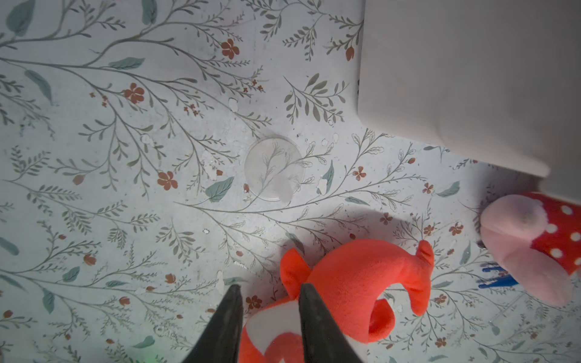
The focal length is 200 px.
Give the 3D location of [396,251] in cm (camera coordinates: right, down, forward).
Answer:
(12.1, 6.6, 19.9)

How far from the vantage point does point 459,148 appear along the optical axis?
9.5cm

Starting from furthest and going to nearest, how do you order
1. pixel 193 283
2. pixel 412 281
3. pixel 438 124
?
1. pixel 193 283
2. pixel 412 281
3. pixel 438 124

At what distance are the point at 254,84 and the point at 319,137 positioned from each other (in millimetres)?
77

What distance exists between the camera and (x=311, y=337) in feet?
0.241

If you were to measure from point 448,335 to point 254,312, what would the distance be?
0.279 meters

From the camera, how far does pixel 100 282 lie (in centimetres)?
21.9

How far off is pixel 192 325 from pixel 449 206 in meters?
0.329

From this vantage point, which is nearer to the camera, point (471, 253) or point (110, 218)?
point (110, 218)

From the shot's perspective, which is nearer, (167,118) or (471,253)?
(167,118)

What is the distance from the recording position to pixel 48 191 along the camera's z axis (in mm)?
191

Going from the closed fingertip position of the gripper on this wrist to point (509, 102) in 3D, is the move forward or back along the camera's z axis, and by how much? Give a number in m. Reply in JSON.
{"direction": "back", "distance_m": 0.027}

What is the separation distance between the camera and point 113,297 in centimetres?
22.5

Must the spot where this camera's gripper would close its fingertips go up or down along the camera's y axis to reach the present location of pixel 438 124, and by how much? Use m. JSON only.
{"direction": "up", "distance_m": 0.076}

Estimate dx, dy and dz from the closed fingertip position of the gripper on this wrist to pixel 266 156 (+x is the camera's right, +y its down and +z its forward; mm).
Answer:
(-6, -73, 108)

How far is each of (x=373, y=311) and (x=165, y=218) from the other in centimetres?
22.9

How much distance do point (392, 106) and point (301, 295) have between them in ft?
0.409

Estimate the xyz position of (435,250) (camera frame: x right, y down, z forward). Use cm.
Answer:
(19.9, 8.1, 24.9)

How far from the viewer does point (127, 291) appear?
22.4 centimetres

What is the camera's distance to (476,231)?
248mm

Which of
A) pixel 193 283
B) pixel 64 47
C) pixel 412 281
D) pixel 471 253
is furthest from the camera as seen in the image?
pixel 471 253

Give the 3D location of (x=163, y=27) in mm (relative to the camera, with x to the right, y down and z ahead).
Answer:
(-90, -118, 168)

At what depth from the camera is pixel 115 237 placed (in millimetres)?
208

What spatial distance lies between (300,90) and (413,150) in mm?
134

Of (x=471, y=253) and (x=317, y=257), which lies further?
(x=471, y=253)

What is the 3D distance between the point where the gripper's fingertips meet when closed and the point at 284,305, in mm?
129

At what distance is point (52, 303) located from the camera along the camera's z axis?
220 millimetres
